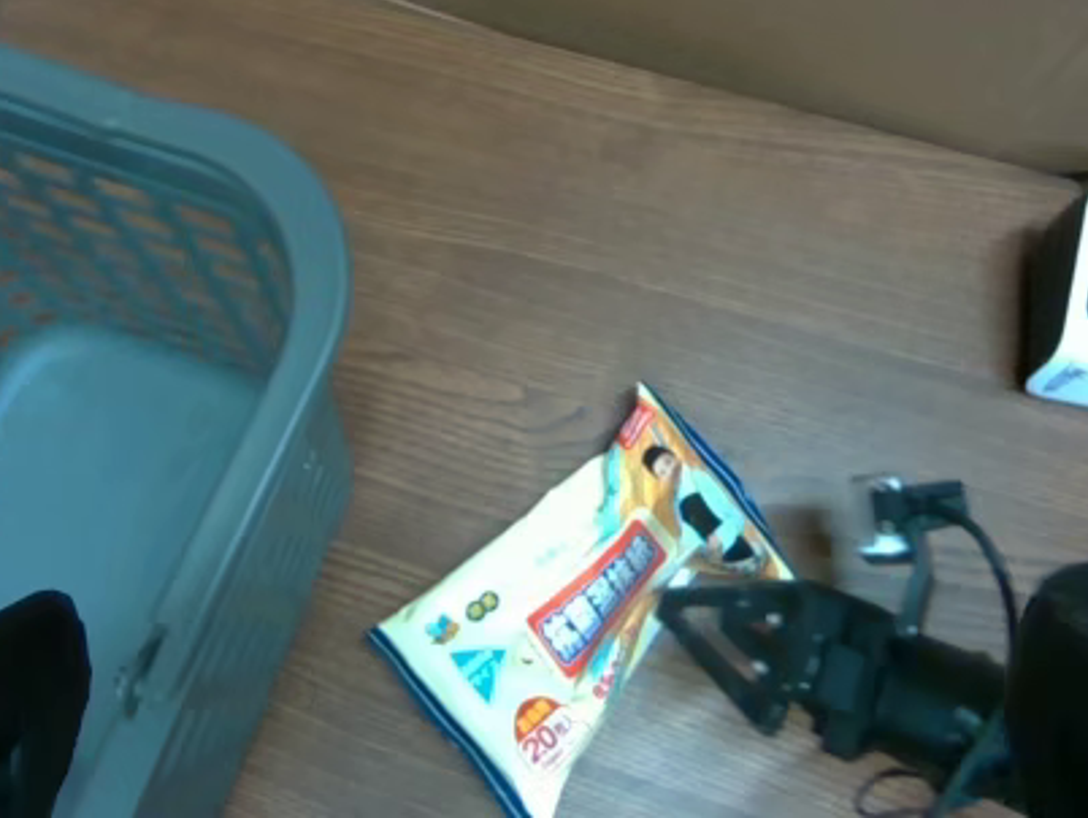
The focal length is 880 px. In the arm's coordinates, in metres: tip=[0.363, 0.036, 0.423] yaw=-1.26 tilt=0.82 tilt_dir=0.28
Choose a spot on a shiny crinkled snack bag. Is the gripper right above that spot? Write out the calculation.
Shiny crinkled snack bag: at (512, 646)
Where the gripper would land: (504, 662)
Offset right in the picture ≈ 0.004 m
Offset up in the picture ≈ 0.009 m
Picture right, in the arm's axes = (cos(yaw), sin(yaw)) = (cos(-1.26), sin(-1.26)) = (0.306, -0.952)
Picture up, in the arm's axes = (-sin(yaw), cos(yaw)) = (0.952, 0.306)
Move = offset right * picture right + offset up * picture up = 0.004 * (0.306, -0.952) + 0.009 * (0.952, 0.306) = (0.010, -0.001) m
New position = tip + move = (0.363, 0.036) + (0.010, -0.001) = (0.373, 0.035) m
Length of the move = sqrt(0.010^2 + (-0.001)^2) = 0.010 m
Lined up (within 0.02 m)? 0.010 < 0.02, so yes
